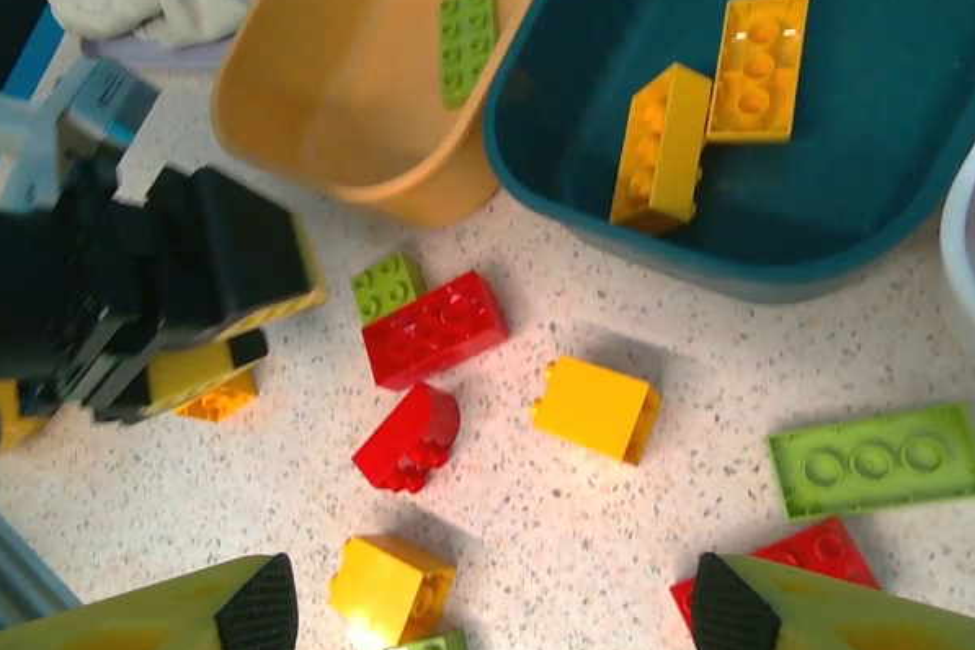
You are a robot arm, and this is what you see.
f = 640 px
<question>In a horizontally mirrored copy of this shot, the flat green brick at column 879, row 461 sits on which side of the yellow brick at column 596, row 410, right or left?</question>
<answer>Left.</answer>
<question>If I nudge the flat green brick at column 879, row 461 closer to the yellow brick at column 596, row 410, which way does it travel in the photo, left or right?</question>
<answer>Left.</answer>
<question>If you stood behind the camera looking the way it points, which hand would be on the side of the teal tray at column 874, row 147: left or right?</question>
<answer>Right.</answer>
